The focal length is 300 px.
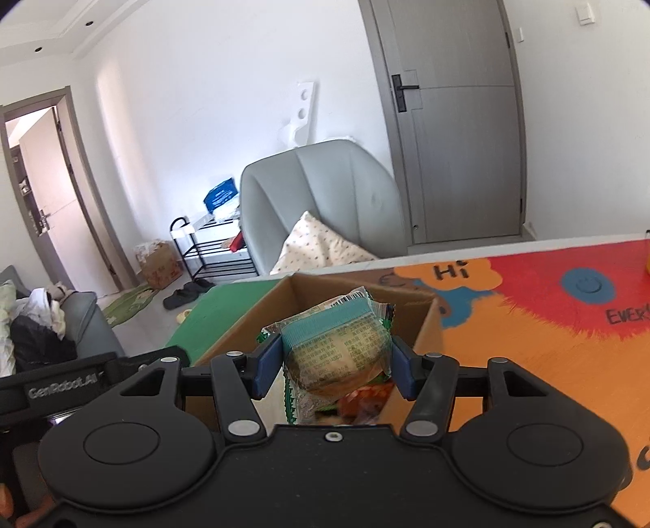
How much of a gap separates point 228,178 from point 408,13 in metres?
1.579

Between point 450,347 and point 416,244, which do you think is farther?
point 416,244

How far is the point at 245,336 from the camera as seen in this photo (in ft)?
0.851

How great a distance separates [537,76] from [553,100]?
196 millimetres

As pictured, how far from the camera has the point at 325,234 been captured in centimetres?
85.4

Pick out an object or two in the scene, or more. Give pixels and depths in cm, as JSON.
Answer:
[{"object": "box", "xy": [406, 300], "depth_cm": 24.9}, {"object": "red packet", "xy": [365, 399], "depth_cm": 22.6}, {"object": "mat", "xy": [548, 325], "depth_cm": 28.7}]

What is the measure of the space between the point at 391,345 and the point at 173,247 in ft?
8.480

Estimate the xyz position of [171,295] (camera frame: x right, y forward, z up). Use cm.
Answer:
(-124.6, 208.6, -21.3)

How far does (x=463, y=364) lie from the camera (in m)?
0.282

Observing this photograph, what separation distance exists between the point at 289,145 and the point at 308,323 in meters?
1.688

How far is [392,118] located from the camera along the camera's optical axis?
158.1cm

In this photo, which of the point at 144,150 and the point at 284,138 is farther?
the point at 144,150

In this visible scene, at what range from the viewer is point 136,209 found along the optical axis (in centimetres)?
218.3

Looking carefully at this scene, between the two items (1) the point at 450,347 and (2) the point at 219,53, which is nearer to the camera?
(1) the point at 450,347

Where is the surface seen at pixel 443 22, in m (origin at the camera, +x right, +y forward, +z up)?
(0.617, 1.207, 1.388)

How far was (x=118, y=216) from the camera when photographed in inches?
84.76

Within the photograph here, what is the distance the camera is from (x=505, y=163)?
1.586 metres

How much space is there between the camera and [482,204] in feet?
5.757
